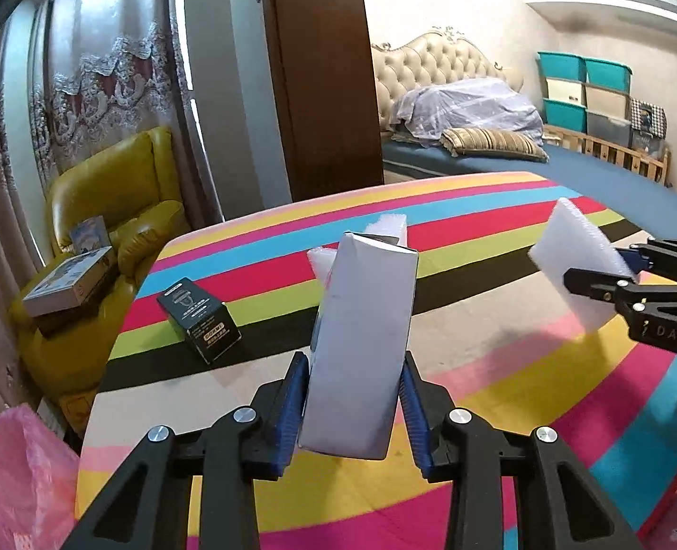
* **3D distance between the plain white cardboard box seen at (363, 346) and the rainbow-striped table seen at (517, 403):** 0.12 metres
* **3D distance between the spot at pixel (508, 66) and the spot at pixel (337, 310):** 3.26 metres
* **3D distance between the spot at pixel (459, 301) and the small black printed carton seen at (199, 320):** 0.21 metres
